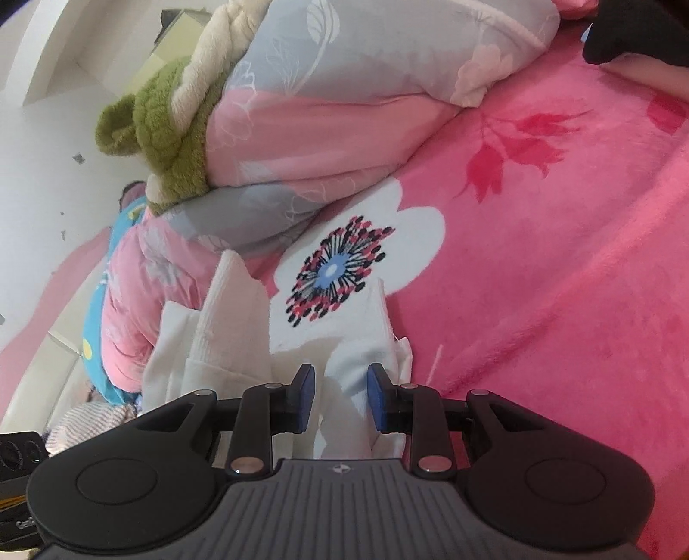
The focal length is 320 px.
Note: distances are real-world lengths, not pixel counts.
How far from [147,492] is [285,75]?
12.79 inches

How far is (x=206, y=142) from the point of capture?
329 millimetres

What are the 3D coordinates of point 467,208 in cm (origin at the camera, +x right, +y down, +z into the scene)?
(9.2, -6.3, 21.7)

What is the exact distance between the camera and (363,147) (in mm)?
309

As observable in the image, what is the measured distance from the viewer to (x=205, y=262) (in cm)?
41.6

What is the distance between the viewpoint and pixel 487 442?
64 mm

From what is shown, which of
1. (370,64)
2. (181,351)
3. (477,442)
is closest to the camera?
(477,442)

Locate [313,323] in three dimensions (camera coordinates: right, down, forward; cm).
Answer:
(-2.4, 2.5, 27.9)

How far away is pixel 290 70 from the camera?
0.25m

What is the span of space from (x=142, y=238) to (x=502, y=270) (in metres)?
0.54

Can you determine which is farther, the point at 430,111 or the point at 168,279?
the point at 168,279

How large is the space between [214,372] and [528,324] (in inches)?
5.64

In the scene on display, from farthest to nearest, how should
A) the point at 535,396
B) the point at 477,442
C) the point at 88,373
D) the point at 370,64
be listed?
the point at 88,373 > the point at 370,64 > the point at 535,396 > the point at 477,442

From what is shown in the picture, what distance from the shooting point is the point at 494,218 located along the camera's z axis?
0.19m

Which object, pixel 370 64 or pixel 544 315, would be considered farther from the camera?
pixel 370 64

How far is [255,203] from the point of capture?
0.36 metres

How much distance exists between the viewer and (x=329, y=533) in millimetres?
40

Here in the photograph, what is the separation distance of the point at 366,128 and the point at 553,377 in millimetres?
285

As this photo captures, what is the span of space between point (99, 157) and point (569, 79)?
242.9cm

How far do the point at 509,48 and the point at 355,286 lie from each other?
302mm

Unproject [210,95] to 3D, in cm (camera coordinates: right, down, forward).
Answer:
(-15.9, -24.1, 31.2)

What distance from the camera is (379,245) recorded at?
0.28 metres

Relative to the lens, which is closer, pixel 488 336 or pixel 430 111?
pixel 488 336
